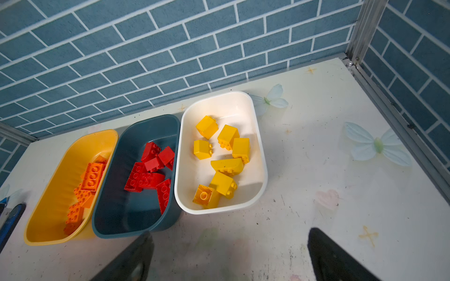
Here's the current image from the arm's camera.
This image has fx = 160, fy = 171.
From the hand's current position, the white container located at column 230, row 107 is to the right.
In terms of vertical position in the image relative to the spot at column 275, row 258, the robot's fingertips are further up.
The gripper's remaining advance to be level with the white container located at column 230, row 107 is 0.334 metres.
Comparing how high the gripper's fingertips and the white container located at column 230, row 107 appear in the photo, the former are lower.
